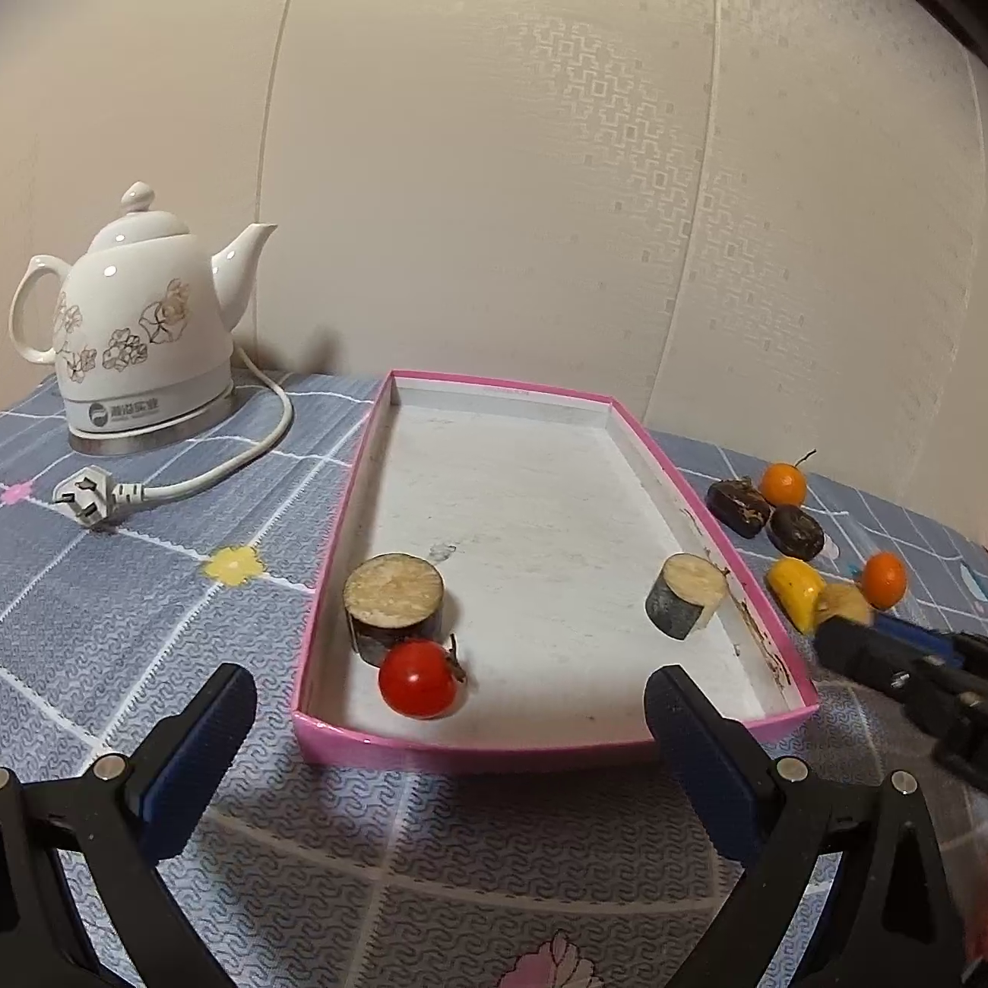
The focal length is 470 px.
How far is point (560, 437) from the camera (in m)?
0.345
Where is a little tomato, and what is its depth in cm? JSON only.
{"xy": [416, 684], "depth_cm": 13.4}
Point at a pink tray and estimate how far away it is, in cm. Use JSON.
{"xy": [548, 512], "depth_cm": 26.0}
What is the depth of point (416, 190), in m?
0.318
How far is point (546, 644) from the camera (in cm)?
18.2
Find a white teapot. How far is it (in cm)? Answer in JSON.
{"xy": [147, 310], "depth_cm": 22.9}
